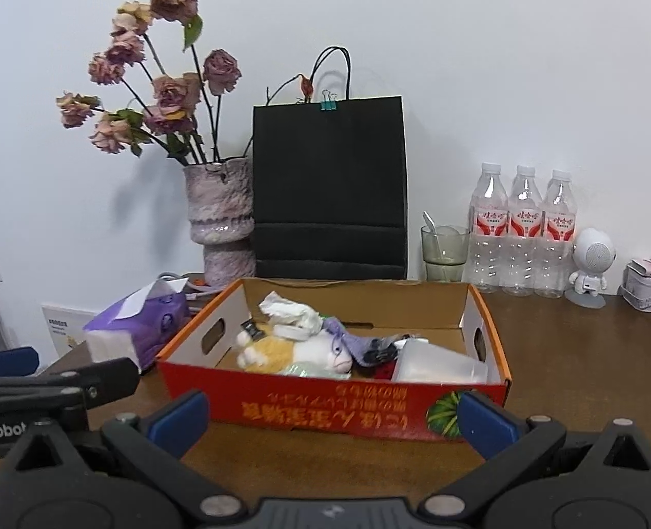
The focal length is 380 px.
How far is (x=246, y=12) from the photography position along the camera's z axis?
62.6 cm

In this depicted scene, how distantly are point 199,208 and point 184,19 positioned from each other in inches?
13.04

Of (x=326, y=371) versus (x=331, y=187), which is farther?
(x=331, y=187)

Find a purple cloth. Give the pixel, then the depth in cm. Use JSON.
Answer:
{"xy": [350, 342], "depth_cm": 40.0}

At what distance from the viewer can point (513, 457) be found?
65 millimetres

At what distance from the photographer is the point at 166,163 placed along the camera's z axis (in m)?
0.79

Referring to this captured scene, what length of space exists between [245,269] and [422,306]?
13.81 inches

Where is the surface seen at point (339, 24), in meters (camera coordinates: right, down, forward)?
(0.022, -0.439, 0.594)

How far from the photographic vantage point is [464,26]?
53.6 cm

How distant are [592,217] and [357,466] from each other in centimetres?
59.9

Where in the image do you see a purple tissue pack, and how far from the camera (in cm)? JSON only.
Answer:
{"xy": [138, 327], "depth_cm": 42.5}

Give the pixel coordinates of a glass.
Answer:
(444,251)

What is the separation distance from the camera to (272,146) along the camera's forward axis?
0.59 meters

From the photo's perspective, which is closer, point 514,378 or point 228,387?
point 228,387

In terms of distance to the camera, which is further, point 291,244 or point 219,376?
point 291,244

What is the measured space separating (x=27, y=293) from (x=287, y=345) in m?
1.31

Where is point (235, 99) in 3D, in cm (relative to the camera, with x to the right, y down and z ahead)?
(-17.7, -33.0, 69.3)

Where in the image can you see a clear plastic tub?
[438,370]

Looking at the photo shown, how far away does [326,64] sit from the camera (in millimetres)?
627

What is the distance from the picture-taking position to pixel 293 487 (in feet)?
0.88

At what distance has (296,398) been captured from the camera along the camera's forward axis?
0.31 m
